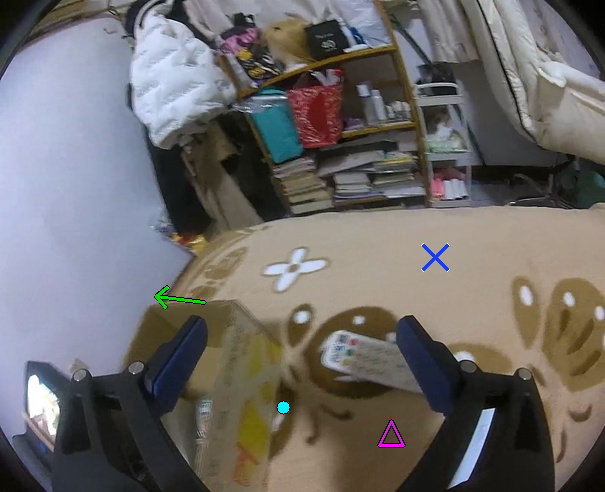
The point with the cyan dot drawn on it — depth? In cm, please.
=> 21.1 cm.
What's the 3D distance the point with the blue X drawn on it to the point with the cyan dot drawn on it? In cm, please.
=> 26.8 cm.
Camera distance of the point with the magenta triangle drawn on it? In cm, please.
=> 15.5 cm.
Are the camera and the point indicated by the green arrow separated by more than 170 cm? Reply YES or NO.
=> NO.
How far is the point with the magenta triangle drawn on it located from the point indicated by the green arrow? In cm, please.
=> 126.4 cm.
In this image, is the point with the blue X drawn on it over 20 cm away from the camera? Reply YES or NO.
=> YES.
